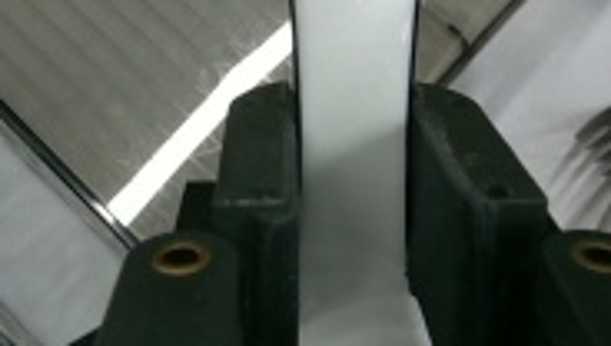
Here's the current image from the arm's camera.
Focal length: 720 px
Going by depth from the camera, is the surface at (44, 68) the nearer one relative to the white spoon located at (350, 28)?
No

distance camera the surface at (546, 164)
Use centimetres.
27.3

Which is closest to the camera between the surface at (536, 151) and the surface at (38, 287)?
surface at (38, 287)

Determine whether the surface at (61, 254) is positioned at a distance of less than 46 cm from the camera.
Yes

From the camera, how far is the surface at (303, 148) in centimetres?
8.9

Between the white spoon located at (350, 28) and the surface at (303, 148), how far is it in centimetres?
1.6

Would the surface at (230, 61) be more than 10 cm from the camera in this shot?
Yes

